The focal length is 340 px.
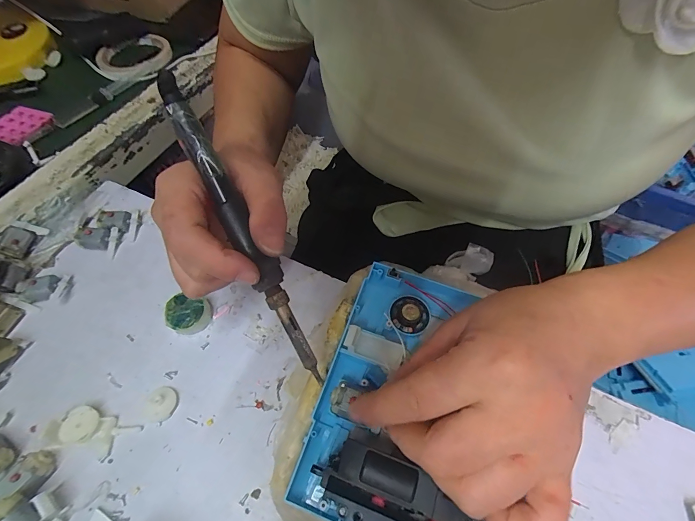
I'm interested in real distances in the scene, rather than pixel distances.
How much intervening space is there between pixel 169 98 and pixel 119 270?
191mm

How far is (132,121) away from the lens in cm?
38.8

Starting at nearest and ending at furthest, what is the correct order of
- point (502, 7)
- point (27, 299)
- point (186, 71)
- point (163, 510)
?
point (502, 7)
point (163, 510)
point (27, 299)
point (186, 71)

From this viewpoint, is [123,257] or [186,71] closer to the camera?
[123,257]

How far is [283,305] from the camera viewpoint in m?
0.196

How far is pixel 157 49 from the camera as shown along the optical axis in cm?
49.5

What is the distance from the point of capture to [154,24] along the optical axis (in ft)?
1.663

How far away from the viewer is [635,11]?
159 mm

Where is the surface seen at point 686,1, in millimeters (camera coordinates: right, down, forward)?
(141, -108, 140)

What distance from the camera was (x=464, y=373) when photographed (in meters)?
0.145

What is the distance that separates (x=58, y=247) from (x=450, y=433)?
371 millimetres

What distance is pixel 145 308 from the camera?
0.289 metres

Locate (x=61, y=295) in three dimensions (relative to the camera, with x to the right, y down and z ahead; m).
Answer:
(-0.244, 0.030, 0.288)

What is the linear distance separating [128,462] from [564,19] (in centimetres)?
37.6

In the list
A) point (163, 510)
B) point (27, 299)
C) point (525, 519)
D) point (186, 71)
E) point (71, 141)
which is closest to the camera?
point (525, 519)

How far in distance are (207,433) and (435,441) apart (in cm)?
17.3

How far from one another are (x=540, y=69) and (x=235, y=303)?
0.270m

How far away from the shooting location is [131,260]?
1.025ft

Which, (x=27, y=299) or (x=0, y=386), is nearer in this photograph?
(x=0, y=386)

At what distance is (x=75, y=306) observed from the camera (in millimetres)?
288

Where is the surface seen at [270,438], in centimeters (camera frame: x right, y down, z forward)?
(-5.5, 12.7, 24.0)

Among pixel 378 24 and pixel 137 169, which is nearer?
pixel 378 24

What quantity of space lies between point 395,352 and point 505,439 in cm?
9.9
